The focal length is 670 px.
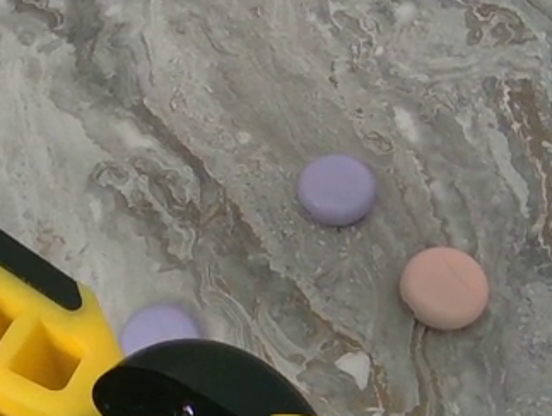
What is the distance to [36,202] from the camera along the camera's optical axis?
0.45 metres

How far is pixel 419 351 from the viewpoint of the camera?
15.56 inches

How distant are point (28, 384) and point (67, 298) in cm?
1.7

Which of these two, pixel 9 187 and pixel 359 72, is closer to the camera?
pixel 9 187

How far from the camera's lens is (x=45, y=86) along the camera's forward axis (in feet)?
1.66

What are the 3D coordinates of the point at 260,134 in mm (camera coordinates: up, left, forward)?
(53, 12, 477)

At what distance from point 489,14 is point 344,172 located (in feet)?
0.64

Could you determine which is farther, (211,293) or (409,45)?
(409,45)

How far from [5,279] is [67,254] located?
0.33 metres

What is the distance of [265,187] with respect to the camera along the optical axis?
0.46 metres

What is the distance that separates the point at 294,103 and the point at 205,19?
11.4 cm

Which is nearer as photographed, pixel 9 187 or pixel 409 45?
pixel 9 187

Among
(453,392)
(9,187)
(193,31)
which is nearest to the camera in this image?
(453,392)

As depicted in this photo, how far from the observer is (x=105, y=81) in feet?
1.67

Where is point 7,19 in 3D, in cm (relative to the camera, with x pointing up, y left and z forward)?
(16.1, 22.9, 54.7)

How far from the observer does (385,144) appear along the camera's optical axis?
469 millimetres

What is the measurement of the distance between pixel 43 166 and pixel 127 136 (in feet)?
0.21

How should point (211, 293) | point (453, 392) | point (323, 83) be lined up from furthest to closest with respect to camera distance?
point (323, 83)
point (211, 293)
point (453, 392)

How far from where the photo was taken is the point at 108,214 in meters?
0.45

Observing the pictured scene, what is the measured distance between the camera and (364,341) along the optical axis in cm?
39.9

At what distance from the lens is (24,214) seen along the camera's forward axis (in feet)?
1.48

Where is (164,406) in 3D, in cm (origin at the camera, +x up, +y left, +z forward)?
(-3.2, 1.8, 10.8)

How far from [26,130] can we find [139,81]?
3.68 inches
